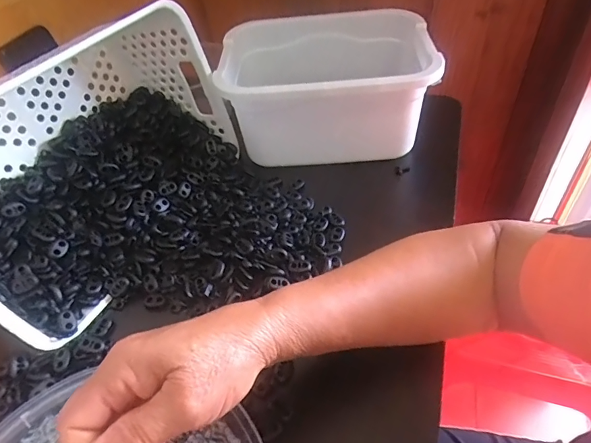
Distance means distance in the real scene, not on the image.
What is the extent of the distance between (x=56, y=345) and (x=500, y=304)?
0.383 meters

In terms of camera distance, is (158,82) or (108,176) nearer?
(108,176)

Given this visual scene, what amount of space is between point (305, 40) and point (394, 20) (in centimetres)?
13.1

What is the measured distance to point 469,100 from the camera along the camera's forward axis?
92.1cm

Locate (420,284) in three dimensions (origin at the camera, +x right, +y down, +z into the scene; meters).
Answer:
(0.092, 0.046, 0.311)

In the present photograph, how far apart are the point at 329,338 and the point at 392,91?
28.2cm

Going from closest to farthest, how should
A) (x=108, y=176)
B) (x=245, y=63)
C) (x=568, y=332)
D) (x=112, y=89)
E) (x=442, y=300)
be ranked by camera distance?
(x=568, y=332) < (x=442, y=300) < (x=108, y=176) < (x=112, y=89) < (x=245, y=63)

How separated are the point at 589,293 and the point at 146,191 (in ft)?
1.342

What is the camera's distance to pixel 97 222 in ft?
1.443

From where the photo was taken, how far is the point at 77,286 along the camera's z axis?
0.416 meters

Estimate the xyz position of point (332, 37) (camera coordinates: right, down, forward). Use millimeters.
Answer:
(56, -274, 626)

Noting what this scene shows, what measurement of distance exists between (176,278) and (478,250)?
283mm

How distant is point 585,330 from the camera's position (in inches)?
9.85

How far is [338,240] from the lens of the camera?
452 millimetres

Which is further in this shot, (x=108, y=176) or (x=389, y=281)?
(x=108, y=176)

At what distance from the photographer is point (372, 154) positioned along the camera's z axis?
53.5cm

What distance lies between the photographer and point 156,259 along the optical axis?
43.8cm

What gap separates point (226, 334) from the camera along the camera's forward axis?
9.87 inches

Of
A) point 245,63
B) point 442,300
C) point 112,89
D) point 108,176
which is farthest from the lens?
point 245,63

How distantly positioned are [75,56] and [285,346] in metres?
0.415

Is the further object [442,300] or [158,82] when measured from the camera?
[158,82]

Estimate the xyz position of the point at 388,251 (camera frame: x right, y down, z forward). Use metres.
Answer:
(0.073, 0.024, 0.330)

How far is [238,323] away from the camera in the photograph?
25.9 cm
